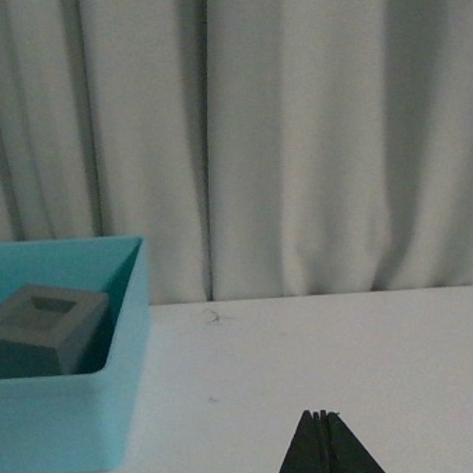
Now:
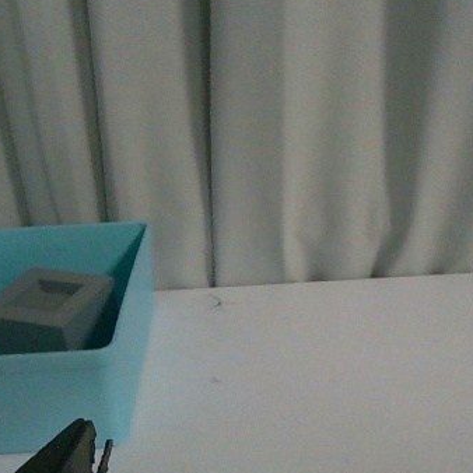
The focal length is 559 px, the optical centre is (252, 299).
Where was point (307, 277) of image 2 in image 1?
[306, 291]
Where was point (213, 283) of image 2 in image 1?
[210, 297]
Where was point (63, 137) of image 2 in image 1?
[57, 150]
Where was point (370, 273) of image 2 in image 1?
[370, 286]
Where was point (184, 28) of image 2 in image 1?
[180, 39]
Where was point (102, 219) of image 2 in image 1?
[97, 231]
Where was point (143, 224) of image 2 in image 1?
[139, 238]
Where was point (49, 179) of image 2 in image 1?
[43, 193]
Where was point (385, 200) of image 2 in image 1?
[386, 212]
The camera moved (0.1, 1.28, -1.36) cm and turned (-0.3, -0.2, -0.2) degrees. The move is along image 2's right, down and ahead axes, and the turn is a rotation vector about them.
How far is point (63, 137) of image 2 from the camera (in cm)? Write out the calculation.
Same point in image 1: (57, 150)
Lens distortion: small
With the camera's turn undone = (57, 150) rotated by (0.3, 0.2, 0.2) degrees = (59, 146)
Shift in y = 146 - 137 = 9 px, too small to triangulate
Depth by eye ~ 56.2 cm
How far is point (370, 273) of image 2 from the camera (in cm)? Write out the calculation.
Same point in image 1: (370, 286)
Lens distortion: small
With the camera's turn undone = (370, 286) rotated by (0.3, 0.2, 0.2) degrees = (372, 283)
Shift in y = 283 - 273 = 10 px
Pixels from centre = 283 - 299 = -16 px
Depth = (focal length * move down - pixels from centre * move ahead) / shift = (559 * 1.28 - (-16) * (-1.36)) / 10 = (715.52 - 21.76) / 10 = 693.76 / 10 = 69.4 cm
